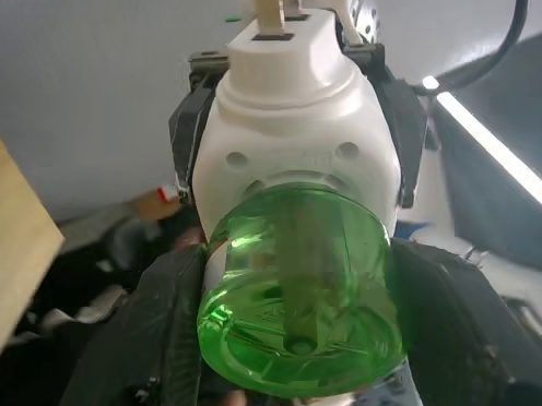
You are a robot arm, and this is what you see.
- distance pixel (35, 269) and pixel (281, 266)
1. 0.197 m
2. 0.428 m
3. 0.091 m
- 2
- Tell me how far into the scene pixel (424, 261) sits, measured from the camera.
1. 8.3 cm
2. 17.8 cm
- 1
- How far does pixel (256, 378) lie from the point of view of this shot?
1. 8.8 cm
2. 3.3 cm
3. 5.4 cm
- 1
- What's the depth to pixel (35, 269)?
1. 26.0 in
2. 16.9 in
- 2
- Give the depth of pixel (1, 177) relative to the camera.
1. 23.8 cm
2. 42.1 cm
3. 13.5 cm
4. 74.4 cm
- 2
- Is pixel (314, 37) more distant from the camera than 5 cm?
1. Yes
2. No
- 1
